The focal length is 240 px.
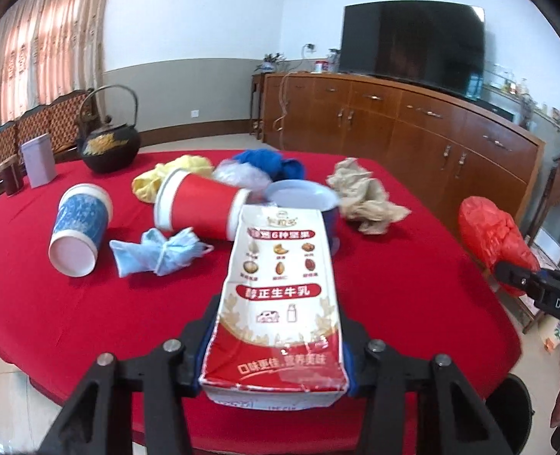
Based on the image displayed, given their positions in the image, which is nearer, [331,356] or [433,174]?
[331,356]

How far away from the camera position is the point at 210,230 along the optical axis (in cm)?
20.7

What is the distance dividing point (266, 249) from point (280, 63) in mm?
2825

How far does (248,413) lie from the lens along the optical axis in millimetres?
104

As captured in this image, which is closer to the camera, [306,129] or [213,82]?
[306,129]

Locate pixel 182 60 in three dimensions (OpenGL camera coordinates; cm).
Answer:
(-102.0, 182.1, -189.8)

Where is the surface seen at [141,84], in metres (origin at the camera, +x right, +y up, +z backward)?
(-1.438, 1.552, -1.824)

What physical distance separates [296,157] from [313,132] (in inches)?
52.92

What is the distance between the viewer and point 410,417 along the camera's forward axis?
0.10 m

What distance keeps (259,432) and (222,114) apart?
2.89m

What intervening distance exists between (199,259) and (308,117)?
1749 mm

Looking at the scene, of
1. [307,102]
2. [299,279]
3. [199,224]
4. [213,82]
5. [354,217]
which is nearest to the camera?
[299,279]

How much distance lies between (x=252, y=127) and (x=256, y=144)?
0.49m

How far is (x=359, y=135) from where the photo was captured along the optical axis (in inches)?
51.65

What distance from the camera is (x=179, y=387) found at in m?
0.06

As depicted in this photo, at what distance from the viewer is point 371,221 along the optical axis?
24.8cm

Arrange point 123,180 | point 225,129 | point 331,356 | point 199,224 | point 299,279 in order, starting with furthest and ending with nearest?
point 225,129 → point 123,180 → point 199,224 → point 299,279 → point 331,356

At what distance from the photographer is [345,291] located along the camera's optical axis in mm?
186

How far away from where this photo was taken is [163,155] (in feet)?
1.57

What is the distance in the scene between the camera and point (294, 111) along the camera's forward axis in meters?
1.79

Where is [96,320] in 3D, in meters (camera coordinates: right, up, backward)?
(-0.144, -0.071, -0.132)

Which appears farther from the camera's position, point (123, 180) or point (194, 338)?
point (123, 180)

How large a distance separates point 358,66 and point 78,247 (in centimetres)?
193.5
